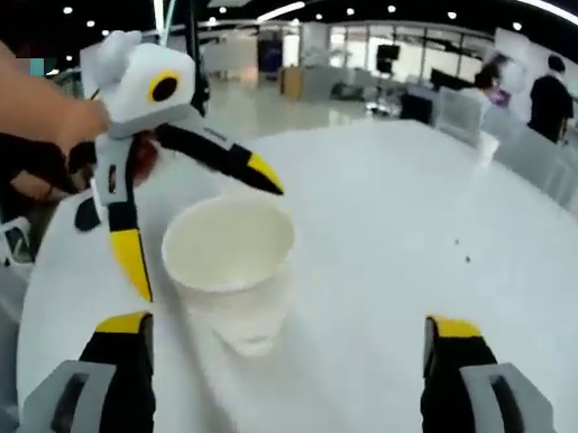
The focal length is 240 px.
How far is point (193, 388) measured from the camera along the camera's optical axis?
138 millimetres

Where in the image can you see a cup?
(488, 147)

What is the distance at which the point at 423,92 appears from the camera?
3.304 m

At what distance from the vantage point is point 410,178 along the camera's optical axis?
0.409 m

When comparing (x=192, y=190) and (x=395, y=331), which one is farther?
(x=192, y=190)

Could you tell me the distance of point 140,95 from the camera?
0.432 ft

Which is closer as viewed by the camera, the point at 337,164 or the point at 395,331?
the point at 395,331

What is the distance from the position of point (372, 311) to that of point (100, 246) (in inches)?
13.81

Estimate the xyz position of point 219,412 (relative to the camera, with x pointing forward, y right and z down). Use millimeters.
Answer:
(125, -50, 144)

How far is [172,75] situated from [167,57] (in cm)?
1.6

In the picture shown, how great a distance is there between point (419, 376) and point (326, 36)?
19.771ft

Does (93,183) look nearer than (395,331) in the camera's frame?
Yes

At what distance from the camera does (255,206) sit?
0.145 metres

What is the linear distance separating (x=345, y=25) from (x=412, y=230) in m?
6.093

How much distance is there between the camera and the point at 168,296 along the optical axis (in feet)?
0.681

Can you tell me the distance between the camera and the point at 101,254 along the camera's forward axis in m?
0.246

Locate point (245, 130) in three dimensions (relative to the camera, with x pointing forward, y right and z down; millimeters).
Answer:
(3103, -602, -1186)

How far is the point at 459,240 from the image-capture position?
10.66 inches
